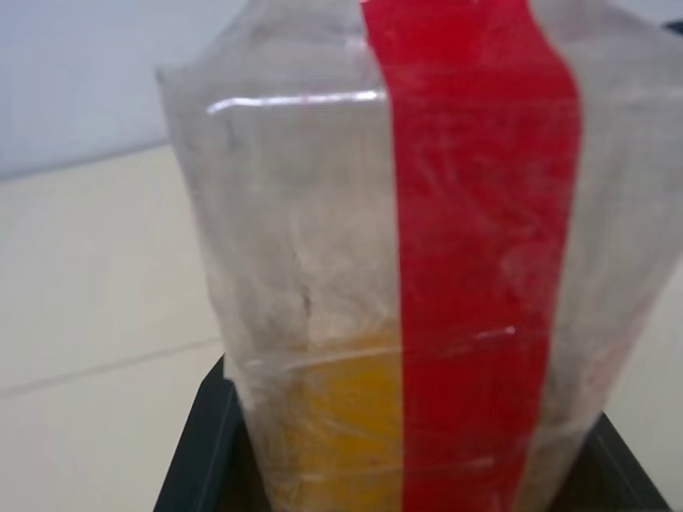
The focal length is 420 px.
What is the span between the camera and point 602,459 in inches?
2.44

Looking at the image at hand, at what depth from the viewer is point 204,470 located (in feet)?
0.190

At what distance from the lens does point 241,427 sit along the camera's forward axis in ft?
0.205

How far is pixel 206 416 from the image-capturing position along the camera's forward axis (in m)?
0.065
